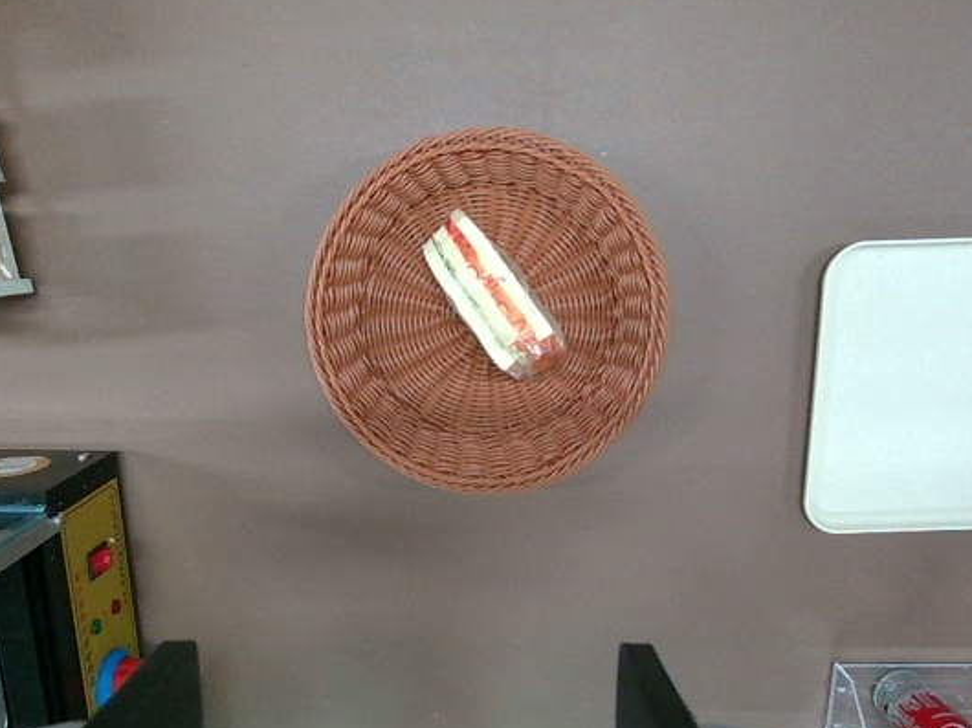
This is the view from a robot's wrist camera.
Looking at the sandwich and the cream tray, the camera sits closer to the sandwich.
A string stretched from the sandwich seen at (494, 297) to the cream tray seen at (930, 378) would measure 16.1 in.
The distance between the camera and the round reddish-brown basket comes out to 24.8 in.
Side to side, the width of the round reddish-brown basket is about 11.5 in.
